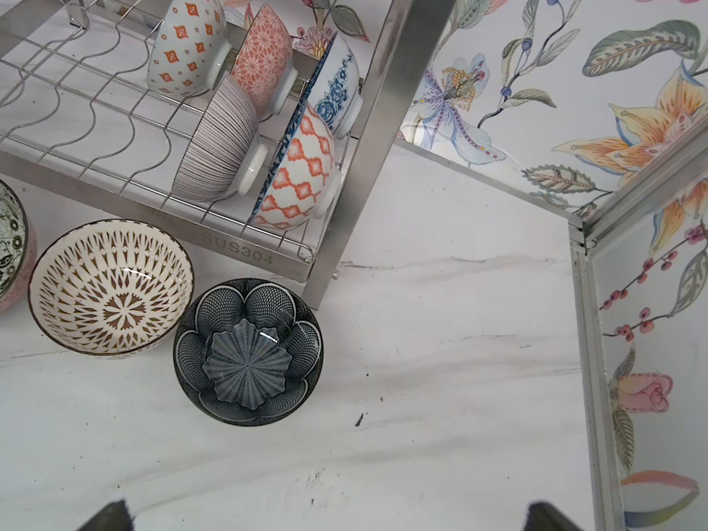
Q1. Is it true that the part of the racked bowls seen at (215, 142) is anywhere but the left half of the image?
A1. no

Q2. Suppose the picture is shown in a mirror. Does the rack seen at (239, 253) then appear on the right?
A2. yes

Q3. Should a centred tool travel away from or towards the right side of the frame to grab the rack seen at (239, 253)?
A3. away from

